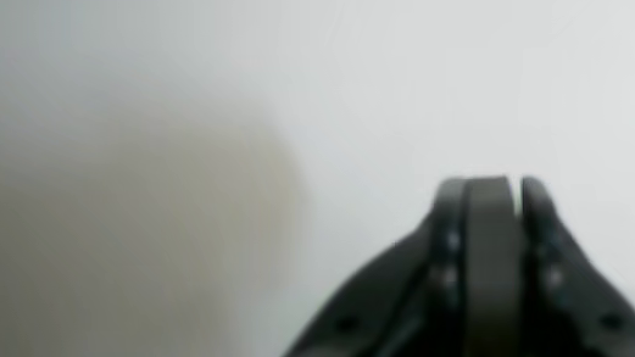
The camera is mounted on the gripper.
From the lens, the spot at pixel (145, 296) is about 218 mm away.
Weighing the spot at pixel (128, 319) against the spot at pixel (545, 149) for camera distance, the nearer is the spot at pixel (545, 149).
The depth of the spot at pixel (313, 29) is 196 mm.
